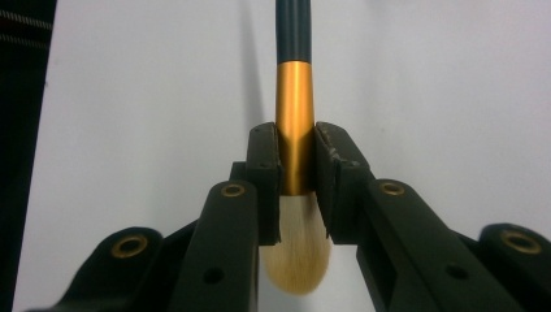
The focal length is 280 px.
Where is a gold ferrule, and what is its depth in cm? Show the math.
Pixel: (293, 95)
Edge pixels: (294, 61), (294, 194)
Size in pixels = 194 - 61 = 133 px
True size ≈ 4.3 cm
Depth = focal length · true size / size in pixels = 280 · 4.3 / 133 = 9.1 cm
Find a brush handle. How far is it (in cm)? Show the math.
Pixel: (293, 21)
Edge pixels: (277, 32), (310, 31)
Size in pixels = √((310 - 277)² + (32 - 31)²) = 33 px
True size ≈ 1.1 cm
Depth = focal length · true size / size in pixels = 280 · 1.1 / 33 = 9.3 cm
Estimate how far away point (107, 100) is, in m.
0.207
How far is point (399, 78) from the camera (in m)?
0.197
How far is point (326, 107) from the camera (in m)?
0.192
